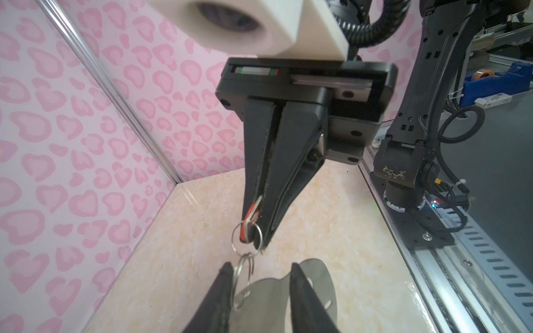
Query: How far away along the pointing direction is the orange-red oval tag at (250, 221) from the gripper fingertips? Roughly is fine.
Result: Still 2 cm.
